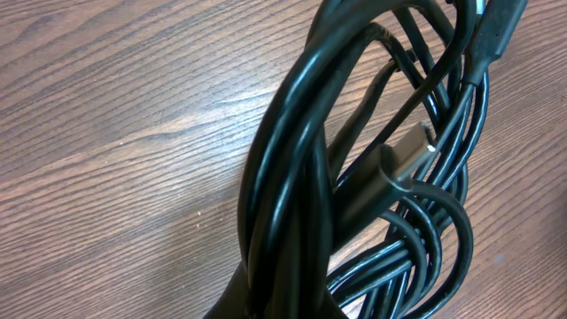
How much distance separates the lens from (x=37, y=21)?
0.783 ft

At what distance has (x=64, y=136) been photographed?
0.23m

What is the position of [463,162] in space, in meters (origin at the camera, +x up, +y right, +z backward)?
(-0.001, 0.074, -0.118)

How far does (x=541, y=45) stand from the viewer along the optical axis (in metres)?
0.34

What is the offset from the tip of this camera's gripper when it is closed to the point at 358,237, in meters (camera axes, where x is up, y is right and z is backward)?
(-0.041, 0.072, -0.180)

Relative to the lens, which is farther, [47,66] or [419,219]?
[47,66]

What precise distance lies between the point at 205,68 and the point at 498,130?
318mm

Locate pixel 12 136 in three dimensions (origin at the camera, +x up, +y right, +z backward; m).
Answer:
(0.019, -0.217, -0.228)

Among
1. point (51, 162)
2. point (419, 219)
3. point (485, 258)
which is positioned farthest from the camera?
point (485, 258)

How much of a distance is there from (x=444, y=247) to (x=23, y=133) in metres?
0.39

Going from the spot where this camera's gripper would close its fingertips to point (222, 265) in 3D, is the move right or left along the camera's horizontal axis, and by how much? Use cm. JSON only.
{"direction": "left", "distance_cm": 5.2}

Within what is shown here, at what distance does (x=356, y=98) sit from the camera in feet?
0.94

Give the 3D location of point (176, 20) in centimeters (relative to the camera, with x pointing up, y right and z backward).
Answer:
(12.7, -9.8, -26.1)

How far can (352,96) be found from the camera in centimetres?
28.7

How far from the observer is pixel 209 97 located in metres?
0.26

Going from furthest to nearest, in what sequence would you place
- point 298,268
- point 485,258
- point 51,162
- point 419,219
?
point 485,258 → point 51,162 → point 419,219 → point 298,268

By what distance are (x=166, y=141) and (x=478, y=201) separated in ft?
1.05

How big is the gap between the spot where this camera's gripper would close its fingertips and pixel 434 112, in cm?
8.5

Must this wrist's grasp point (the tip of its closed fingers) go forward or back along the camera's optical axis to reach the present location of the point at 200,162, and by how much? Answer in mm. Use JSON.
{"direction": "forward", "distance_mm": 158}

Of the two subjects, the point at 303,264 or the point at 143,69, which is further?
the point at 143,69

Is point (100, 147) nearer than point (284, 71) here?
Yes

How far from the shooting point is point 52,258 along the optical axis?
0.23 meters

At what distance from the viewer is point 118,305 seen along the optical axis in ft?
0.76

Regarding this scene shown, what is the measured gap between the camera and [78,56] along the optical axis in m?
0.24

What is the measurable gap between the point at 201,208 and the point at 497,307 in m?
0.32

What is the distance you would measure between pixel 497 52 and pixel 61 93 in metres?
0.30

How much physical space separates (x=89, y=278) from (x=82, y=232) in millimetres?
37
